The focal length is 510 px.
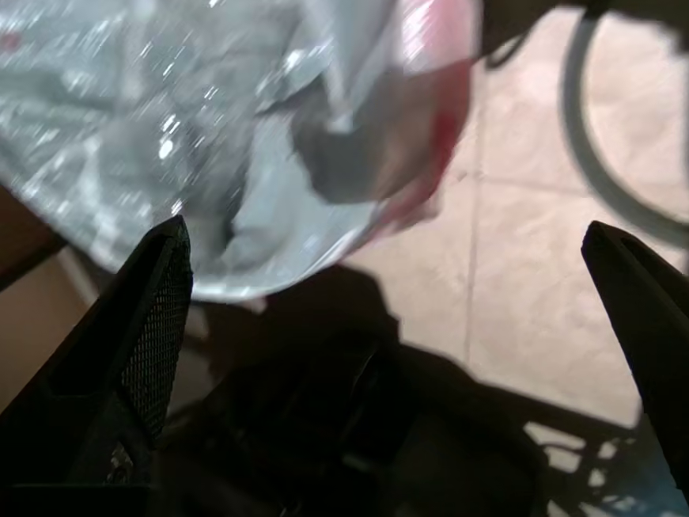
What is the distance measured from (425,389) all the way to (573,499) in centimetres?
24.1

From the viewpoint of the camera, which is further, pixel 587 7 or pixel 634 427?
pixel 634 427

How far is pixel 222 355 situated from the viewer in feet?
2.828

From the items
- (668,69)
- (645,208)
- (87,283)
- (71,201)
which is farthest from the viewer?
(87,283)

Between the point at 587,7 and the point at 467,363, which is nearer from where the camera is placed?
the point at 587,7

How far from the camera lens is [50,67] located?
0.249m

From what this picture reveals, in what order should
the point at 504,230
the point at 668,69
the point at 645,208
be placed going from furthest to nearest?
the point at 504,230 > the point at 645,208 > the point at 668,69

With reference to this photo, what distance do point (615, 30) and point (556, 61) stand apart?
0.042 meters

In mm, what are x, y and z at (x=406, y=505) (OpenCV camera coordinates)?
(60, 241, 496)

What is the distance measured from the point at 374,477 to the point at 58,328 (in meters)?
0.670

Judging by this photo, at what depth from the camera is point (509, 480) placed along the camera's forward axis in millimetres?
628

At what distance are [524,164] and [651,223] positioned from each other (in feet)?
0.361

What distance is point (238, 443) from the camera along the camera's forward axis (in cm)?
51.5

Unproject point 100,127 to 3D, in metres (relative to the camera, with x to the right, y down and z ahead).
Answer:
(-0.124, -0.067, 0.261)

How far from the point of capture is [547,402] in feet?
1.882

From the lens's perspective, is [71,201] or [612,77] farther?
[612,77]

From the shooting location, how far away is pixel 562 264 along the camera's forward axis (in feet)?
1.519

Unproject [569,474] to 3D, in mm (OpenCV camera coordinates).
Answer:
(280, 269, 629)

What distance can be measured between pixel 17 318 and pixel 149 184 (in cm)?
68.8

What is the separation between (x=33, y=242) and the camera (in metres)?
0.762

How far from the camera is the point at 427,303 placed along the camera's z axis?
0.567 m

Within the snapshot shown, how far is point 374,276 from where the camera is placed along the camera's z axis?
58.3 cm

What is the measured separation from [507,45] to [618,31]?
7.4 cm
